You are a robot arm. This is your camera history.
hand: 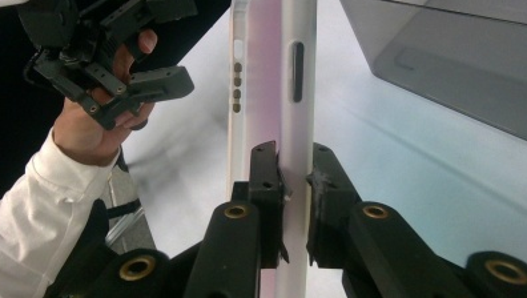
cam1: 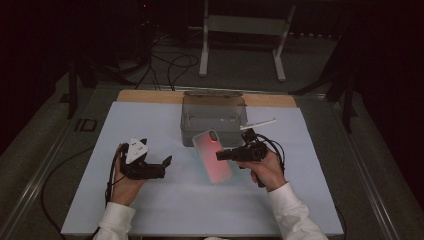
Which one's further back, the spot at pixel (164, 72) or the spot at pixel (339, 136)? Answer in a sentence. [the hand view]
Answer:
I think the spot at pixel (339, 136).
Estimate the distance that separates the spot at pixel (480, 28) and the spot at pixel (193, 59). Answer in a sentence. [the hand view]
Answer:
I'd say 41.4cm.
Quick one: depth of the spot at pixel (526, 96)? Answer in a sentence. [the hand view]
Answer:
Its depth is about 15.5cm.
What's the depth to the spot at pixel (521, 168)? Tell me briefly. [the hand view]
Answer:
Roughly 18.2cm from the viewpoint.
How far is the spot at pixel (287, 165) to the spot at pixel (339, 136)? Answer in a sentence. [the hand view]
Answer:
The distance is about 18.9cm.
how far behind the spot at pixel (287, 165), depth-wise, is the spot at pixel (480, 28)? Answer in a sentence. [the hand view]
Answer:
My estimate is 5.4cm.
